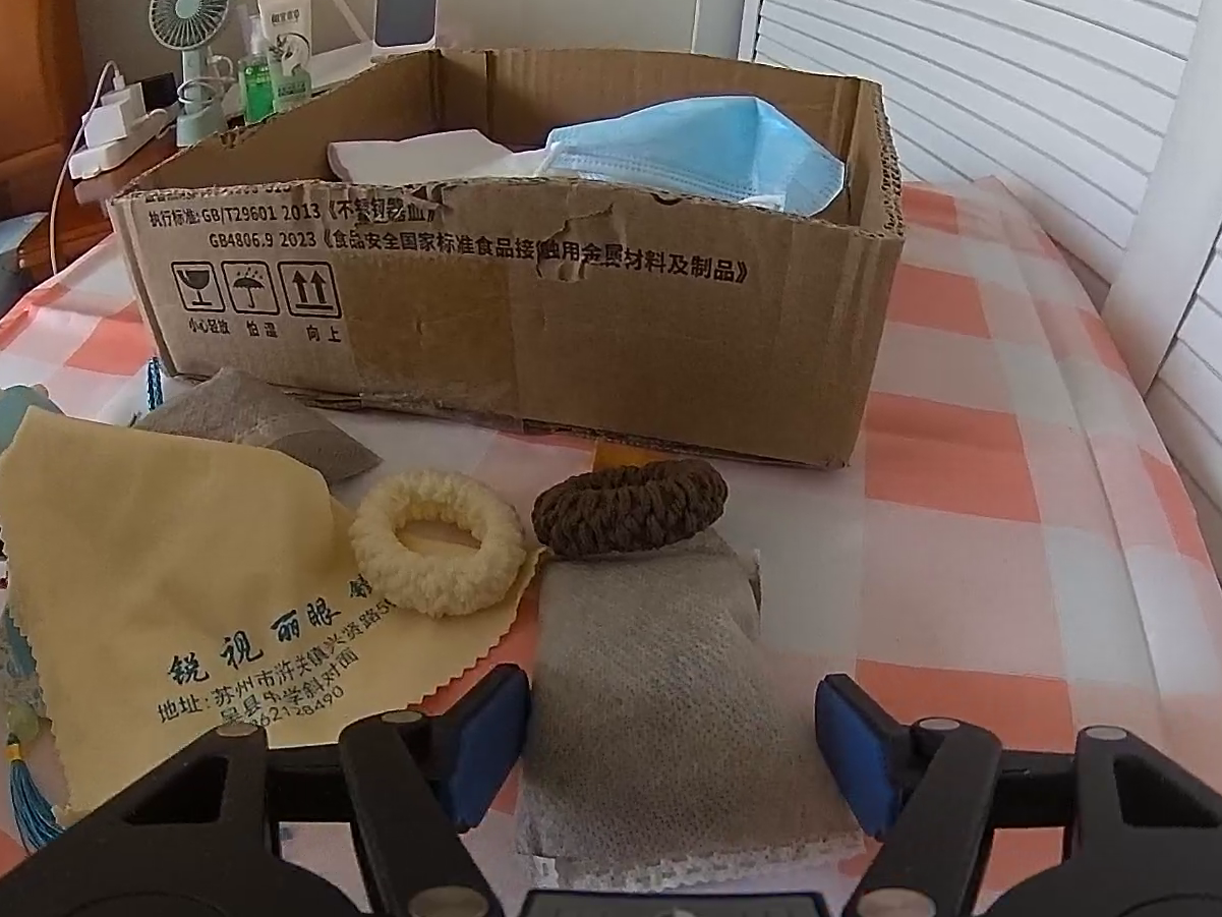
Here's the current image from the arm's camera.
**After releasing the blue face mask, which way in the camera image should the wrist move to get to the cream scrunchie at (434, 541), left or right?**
left

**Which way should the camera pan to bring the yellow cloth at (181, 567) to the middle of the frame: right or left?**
left

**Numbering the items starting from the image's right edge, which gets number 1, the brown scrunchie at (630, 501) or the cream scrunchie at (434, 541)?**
the brown scrunchie

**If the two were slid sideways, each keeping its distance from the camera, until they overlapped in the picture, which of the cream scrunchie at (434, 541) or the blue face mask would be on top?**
the cream scrunchie

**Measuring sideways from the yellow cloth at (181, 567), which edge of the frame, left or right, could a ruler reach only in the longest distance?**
right

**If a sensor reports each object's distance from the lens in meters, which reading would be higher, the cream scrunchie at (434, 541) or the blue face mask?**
the blue face mask

